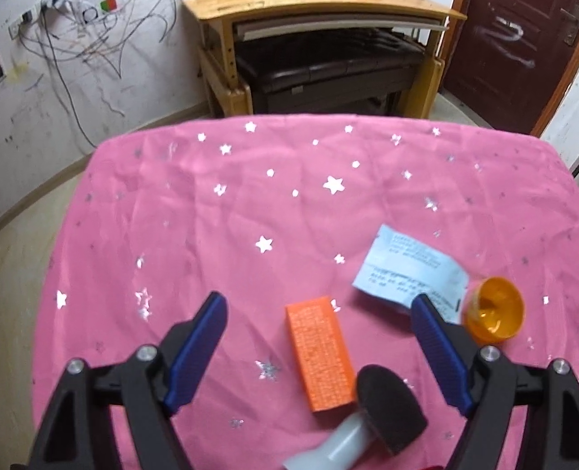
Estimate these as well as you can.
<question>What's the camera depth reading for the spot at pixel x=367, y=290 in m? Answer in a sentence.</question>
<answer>The scene depth at the spot at pixel x=367, y=290 is 0.161 m.</answer>
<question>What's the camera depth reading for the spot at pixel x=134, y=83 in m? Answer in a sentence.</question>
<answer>The scene depth at the spot at pixel x=134, y=83 is 1.210 m.</answer>
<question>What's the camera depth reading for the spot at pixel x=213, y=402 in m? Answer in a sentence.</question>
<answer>The scene depth at the spot at pixel x=213, y=402 is 0.139 m.</answer>
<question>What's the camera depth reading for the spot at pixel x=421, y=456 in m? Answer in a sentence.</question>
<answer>The scene depth at the spot at pixel x=421, y=456 is 0.112 m.</answer>
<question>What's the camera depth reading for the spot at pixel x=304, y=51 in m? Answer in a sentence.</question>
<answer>The scene depth at the spot at pixel x=304, y=51 is 1.003 m.</answer>
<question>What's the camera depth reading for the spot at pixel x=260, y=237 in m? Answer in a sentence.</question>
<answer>The scene depth at the spot at pixel x=260, y=237 is 0.197 m.</answer>
